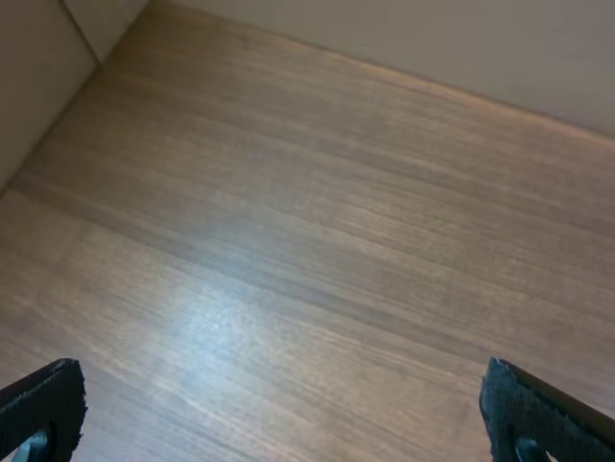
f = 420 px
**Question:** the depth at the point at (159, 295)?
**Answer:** About 14.2 inches.

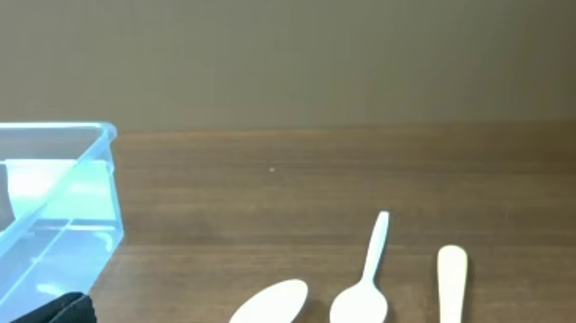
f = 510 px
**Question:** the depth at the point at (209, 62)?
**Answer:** About 23.7 inches.

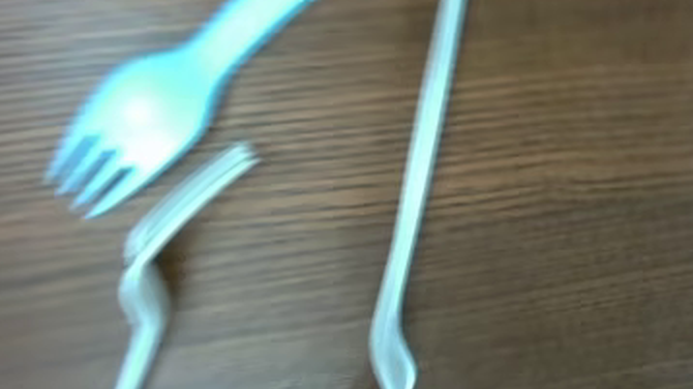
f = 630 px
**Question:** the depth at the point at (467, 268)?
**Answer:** About 7.3 inches.

